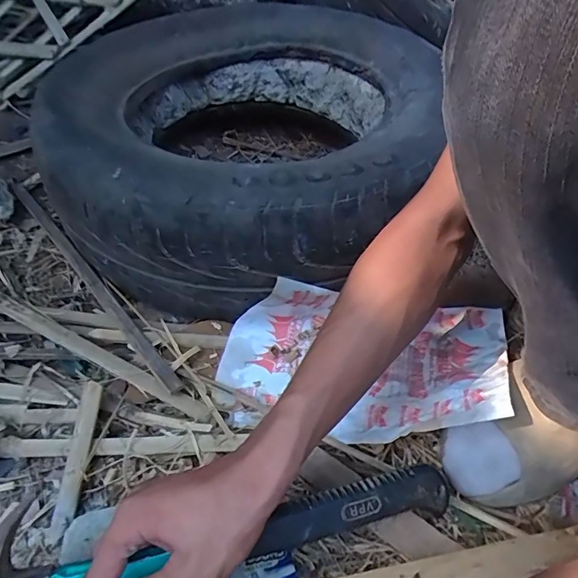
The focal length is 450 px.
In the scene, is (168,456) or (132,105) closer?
(168,456)

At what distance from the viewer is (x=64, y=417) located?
49.2 centimetres

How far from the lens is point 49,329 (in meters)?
0.518

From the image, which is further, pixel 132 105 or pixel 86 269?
pixel 132 105

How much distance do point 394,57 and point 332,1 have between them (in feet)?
1.062

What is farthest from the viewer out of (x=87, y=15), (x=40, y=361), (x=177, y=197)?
(x=87, y=15)

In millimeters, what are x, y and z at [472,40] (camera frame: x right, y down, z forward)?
(64, -87, 157)

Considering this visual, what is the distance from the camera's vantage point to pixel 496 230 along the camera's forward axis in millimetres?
217

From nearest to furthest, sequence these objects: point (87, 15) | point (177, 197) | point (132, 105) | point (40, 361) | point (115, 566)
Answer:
point (115, 566) → point (177, 197) → point (40, 361) → point (132, 105) → point (87, 15)

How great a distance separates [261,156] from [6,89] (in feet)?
1.767

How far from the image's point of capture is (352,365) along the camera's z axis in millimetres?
337

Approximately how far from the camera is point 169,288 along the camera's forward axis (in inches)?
20.28

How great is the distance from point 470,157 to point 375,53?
0.590 meters

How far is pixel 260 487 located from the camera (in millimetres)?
288

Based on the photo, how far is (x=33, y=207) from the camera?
2.246 feet

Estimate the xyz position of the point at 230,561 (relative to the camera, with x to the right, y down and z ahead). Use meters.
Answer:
(-0.035, 0.164, 0.277)

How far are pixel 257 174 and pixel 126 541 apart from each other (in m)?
0.328

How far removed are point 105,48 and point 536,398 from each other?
0.763 meters

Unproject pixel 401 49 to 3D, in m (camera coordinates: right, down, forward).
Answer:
(0.164, -0.350, 0.656)

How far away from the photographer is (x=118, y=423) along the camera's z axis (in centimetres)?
48.5

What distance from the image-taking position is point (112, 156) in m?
0.481

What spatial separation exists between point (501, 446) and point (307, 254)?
252 millimetres

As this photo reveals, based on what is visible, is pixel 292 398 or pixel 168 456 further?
pixel 168 456
